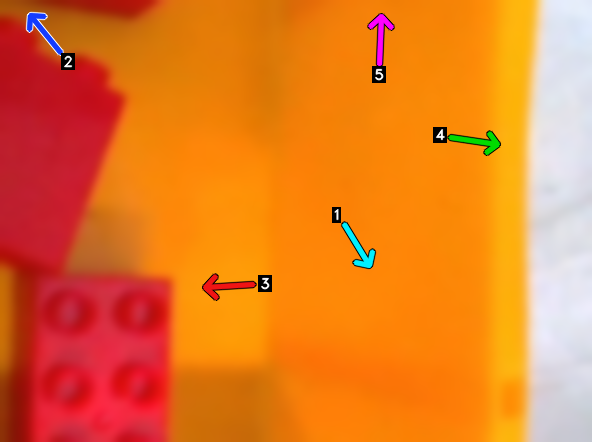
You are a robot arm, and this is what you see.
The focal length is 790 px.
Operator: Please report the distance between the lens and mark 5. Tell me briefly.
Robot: Estimated at 17.3 cm.
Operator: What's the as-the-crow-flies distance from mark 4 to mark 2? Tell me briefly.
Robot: 10.4 cm or so.
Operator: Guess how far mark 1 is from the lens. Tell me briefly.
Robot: Roughly 17.1 cm from the viewpoint.
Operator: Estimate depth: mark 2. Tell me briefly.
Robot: About 17.5 cm.
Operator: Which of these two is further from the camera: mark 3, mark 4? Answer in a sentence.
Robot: Mark 3 is the farther one.
